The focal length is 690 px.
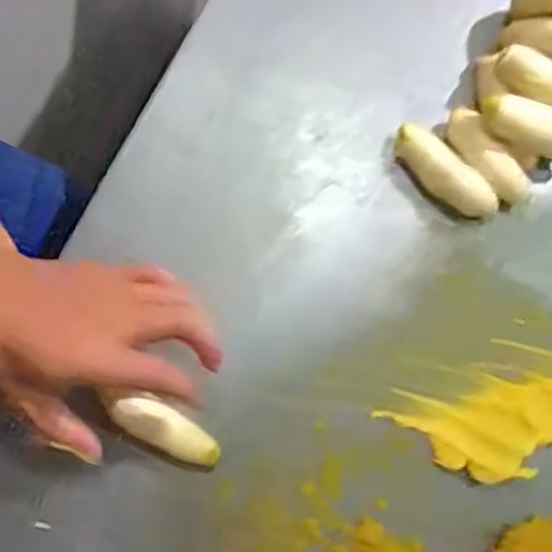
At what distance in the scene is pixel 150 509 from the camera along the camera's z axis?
51.3cm

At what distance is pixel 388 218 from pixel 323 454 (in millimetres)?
196

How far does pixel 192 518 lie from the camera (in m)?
0.513

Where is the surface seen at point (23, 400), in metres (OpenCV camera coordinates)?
(-0.161, 0.079, 0.437)

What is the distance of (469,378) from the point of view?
0.535 metres

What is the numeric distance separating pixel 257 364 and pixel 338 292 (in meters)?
0.087

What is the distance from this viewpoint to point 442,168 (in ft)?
1.770

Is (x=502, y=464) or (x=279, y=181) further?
(x=279, y=181)

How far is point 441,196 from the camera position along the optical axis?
0.551 metres

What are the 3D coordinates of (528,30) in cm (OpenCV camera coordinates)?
(19.9, -19.3, 55.0)

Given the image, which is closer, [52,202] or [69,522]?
[69,522]

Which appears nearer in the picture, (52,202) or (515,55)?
(515,55)

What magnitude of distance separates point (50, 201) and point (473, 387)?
16.25 inches

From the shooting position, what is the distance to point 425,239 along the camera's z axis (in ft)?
1.839

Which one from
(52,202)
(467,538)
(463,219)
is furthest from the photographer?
(52,202)

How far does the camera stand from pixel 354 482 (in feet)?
1.682

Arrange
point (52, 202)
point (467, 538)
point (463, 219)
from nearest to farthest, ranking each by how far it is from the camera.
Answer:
point (467, 538) < point (463, 219) < point (52, 202)

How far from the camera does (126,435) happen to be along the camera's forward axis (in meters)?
0.506

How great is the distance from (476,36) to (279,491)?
0.404 m

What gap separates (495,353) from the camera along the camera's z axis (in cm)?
54.1

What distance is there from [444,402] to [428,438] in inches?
1.24

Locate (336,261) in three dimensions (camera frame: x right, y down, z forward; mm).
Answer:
(49, -11, 558)
